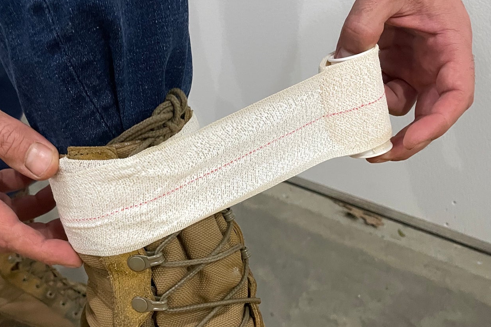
**How far is the boot tongue at 226,317 beyond the white elastic tape at 221,158 as seen from the camera?**
Looks like 8 cm.

**Find the depth of the spot at 112,145.**
Its depth is about 48 cm.

**Is the spot at 237,326 less than 37 cm from the camera? Answer yes or no.**
no

**Give me the depth of the spot at 273,146.**
Depth: 49 cm.

**Depth of the spot at 114,169 from the viewer?**
About 46 cm.

